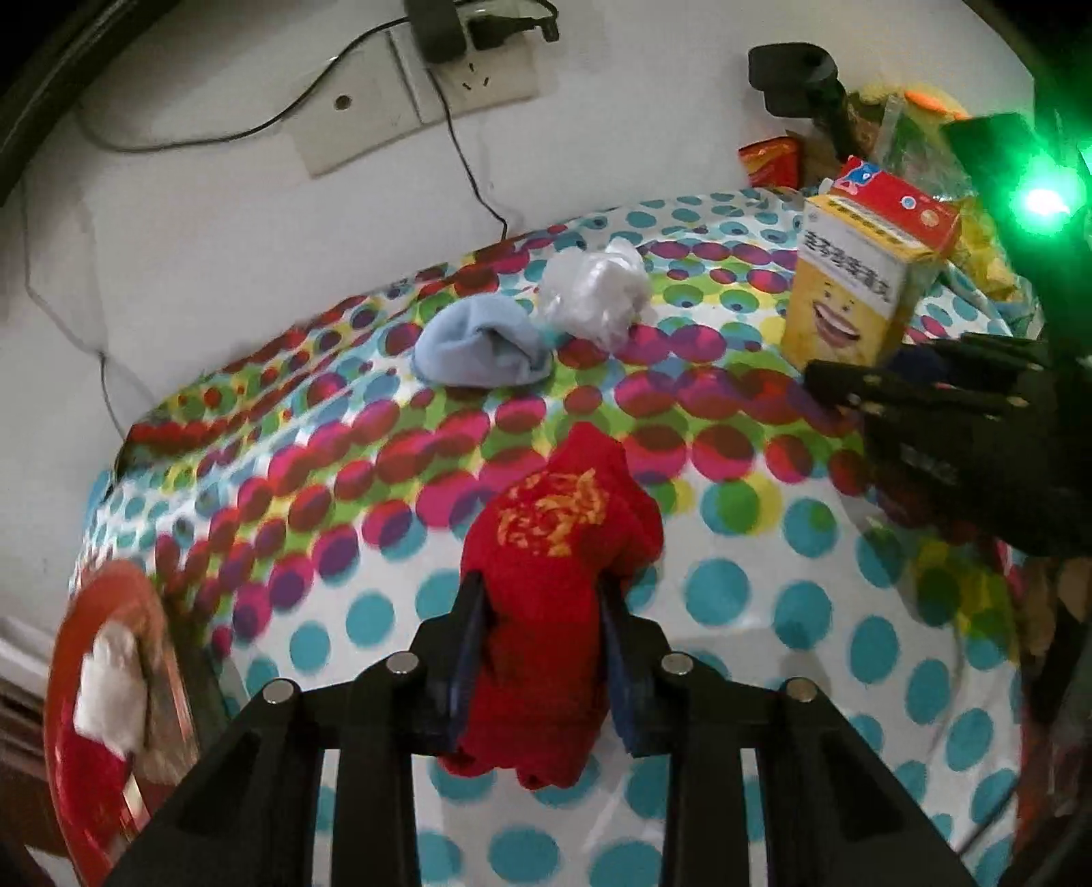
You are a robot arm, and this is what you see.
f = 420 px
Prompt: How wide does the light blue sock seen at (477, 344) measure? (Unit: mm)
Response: The light blue sock seen at (477, 344) measures 59 mm across.

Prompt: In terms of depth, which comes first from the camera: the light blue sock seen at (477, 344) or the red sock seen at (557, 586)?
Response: Of the red sock seen at (557, 586) and the light blue sock seen at (477, 344), the one nearer the lens is the red sock.

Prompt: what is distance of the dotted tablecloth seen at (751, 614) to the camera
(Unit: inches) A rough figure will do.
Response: The range from the camera to the dotted tablecloth seen at (751, 614) is 5 in.

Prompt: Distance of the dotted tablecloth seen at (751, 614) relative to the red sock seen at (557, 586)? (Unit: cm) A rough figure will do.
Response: From the red sock seen at (557, 586) to the dotted tablecloth seen at (751, 614) it is 8 cm.

